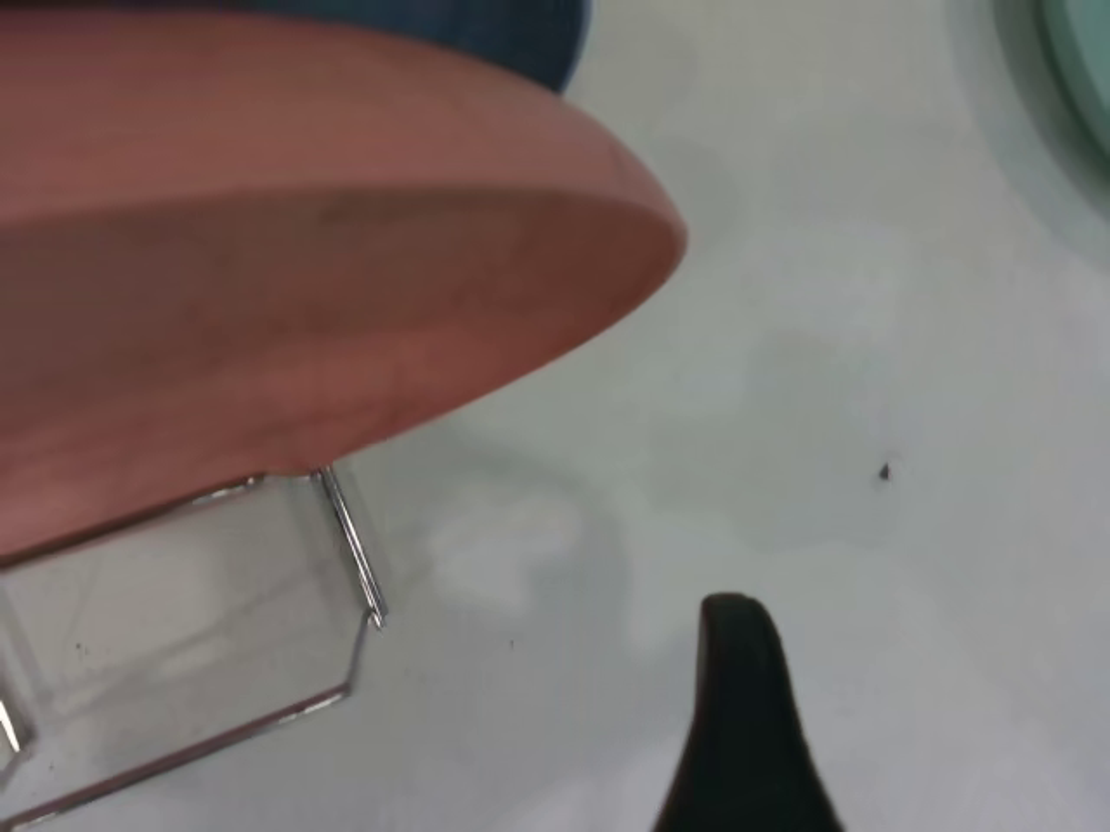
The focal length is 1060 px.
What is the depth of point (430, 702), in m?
0.27
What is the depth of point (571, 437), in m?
0.28
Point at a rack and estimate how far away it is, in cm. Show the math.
Position in the image: (347, 572)
Opposite edges: (128, 526), (210, 752)
Apparent span = √((210 - 128)² + (752 - 526)²) = 240 px
Physical span ≈ 5.7 cm
Distance = focal length × physical span / apparent span = 1060 × 5.7 / 240 = 25.2 cm
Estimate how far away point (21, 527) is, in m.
0.22
